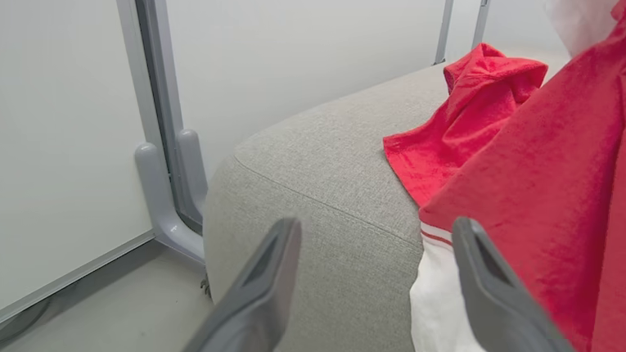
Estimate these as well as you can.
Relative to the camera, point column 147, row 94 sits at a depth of 70.9 cm.
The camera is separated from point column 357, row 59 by 111.1 cm.
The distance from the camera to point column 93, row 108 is 64.8 cm.
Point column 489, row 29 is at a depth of 135.1 cm.
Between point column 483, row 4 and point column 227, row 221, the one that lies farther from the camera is point column 483, row 4.
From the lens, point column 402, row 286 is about 32.8 cm away.
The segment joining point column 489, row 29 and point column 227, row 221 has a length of 126.8 cm.
